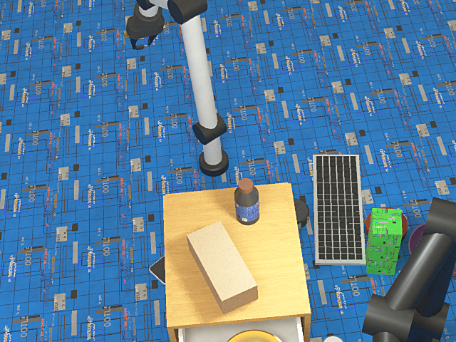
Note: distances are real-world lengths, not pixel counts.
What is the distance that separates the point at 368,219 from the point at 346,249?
4.30 inches

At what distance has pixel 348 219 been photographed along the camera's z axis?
2106mm

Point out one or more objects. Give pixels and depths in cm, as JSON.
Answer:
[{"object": "box", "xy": [383, 241], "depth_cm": 189.4}, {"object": "bottle", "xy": [246, 202], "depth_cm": 161.9}]

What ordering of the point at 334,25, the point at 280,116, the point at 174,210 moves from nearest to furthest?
the point at 174,210
the point at 280,116
the point at 334,25

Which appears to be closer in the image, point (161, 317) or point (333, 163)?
point (161, 317)

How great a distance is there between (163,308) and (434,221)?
0.753 metres

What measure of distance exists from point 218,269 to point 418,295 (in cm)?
40.8

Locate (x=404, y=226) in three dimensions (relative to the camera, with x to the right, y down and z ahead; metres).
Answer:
(0.461, 0.145, 2.074)

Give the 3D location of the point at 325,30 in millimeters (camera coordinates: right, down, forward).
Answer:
(320, -459, 2585)

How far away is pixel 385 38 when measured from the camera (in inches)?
100.23

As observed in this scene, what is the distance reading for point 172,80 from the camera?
2.489m

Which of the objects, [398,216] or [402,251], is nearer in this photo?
[398,216]

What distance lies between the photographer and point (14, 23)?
106.30 inches

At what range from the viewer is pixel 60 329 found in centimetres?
197.8

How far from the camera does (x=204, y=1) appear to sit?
1.820m

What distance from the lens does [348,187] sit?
2172 millimetres

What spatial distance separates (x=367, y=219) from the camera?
6.873 ft

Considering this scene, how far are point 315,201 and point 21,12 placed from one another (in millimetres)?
1282
